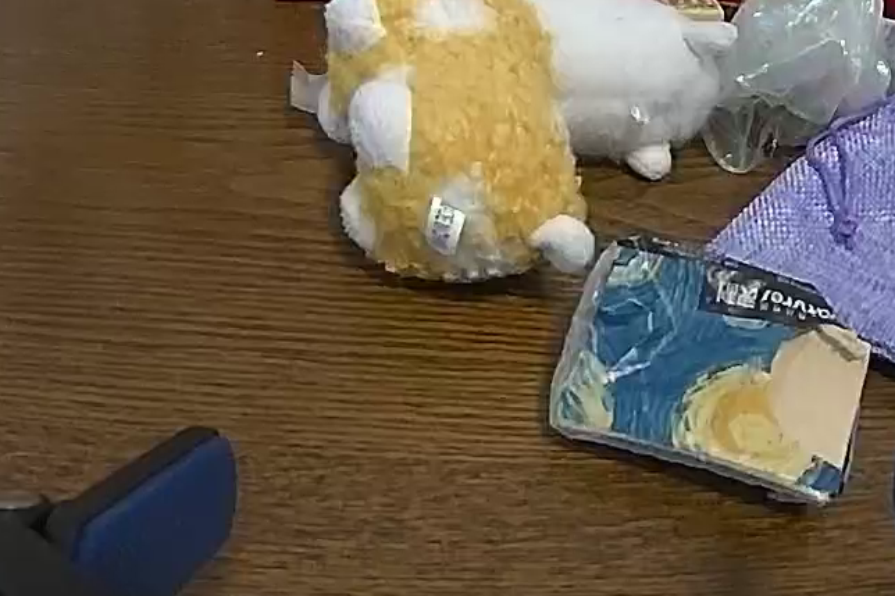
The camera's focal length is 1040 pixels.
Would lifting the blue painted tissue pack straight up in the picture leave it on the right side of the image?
yes
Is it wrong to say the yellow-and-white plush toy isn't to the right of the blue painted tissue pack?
no
